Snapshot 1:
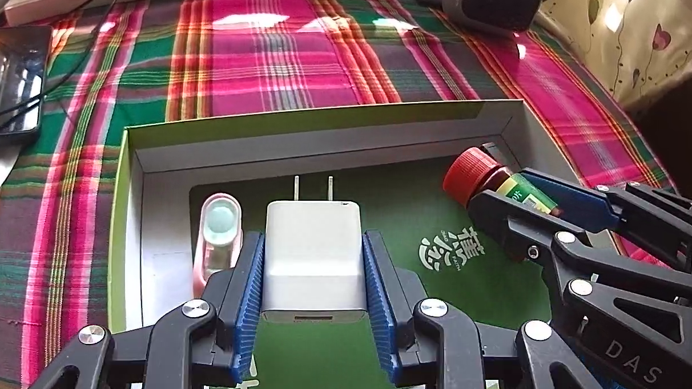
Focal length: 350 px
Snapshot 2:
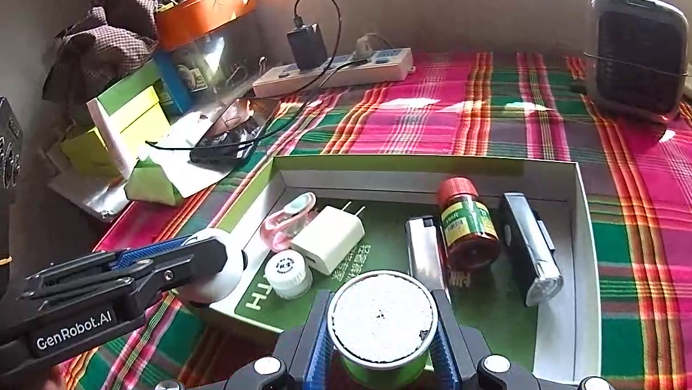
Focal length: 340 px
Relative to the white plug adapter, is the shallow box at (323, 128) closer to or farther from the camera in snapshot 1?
farther
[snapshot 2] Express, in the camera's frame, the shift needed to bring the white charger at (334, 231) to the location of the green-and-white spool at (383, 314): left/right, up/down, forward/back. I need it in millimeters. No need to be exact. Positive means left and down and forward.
-29, +19, -118
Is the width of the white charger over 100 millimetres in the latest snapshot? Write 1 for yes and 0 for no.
0
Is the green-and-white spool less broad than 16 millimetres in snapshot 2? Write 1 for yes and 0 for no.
0
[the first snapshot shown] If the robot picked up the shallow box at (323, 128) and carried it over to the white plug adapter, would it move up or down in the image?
down
